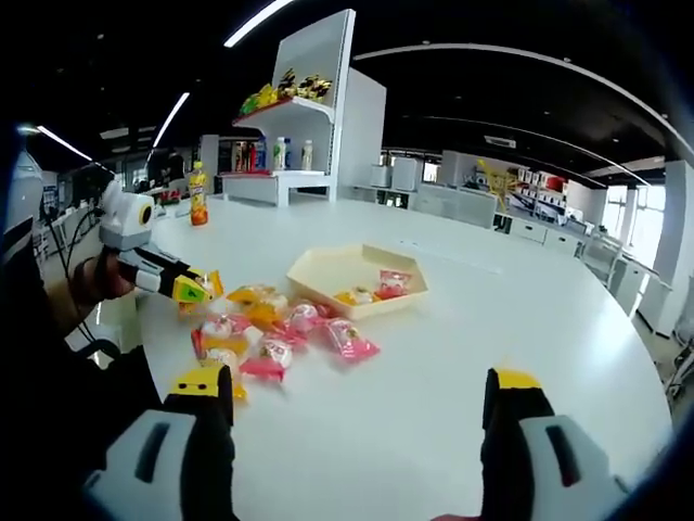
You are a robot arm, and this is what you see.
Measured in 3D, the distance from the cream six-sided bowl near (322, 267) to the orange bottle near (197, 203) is 22.3 in.
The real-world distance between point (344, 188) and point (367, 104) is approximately 55.8 in.
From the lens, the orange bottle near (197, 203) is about 24.3 in away.
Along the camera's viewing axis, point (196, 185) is 23.2 in out.
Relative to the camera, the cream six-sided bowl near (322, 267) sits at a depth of 15.5 in.
